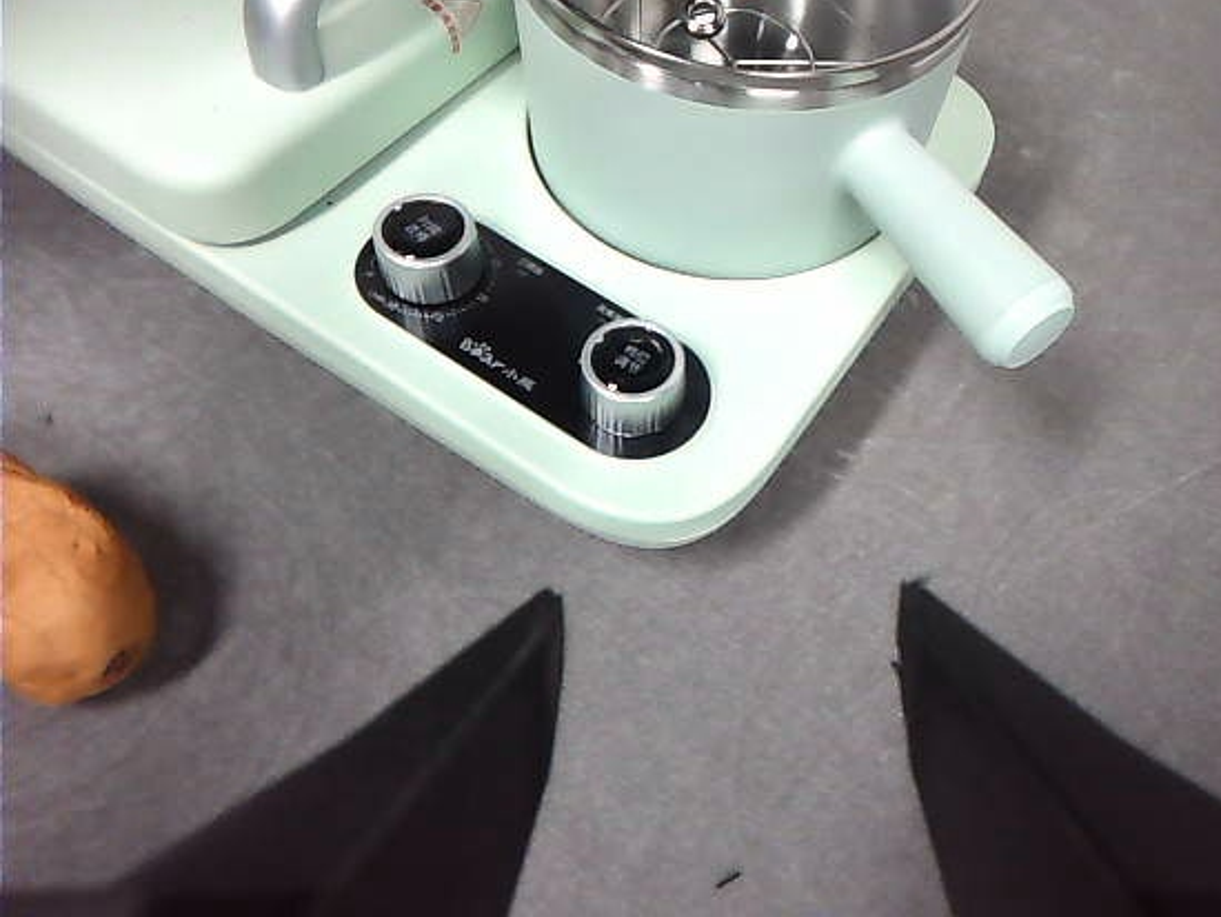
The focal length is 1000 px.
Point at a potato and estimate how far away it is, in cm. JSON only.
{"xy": [81, 607], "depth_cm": 28.7}
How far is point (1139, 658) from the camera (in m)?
0.35
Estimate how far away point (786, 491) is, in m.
0.38
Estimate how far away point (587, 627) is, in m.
0.34
